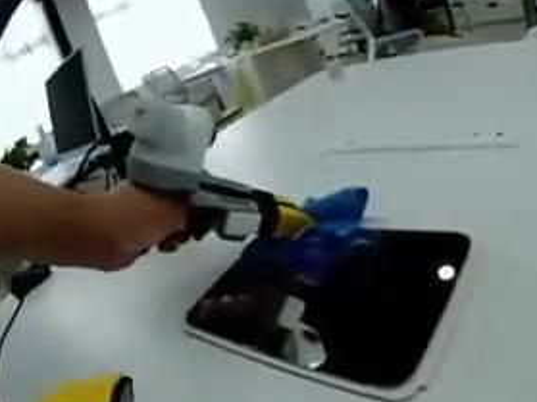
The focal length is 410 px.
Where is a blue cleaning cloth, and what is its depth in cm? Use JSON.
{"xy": [335, 231], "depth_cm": 38.1}
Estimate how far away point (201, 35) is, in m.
5.048
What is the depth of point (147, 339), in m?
0.345
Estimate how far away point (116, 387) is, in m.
0.091
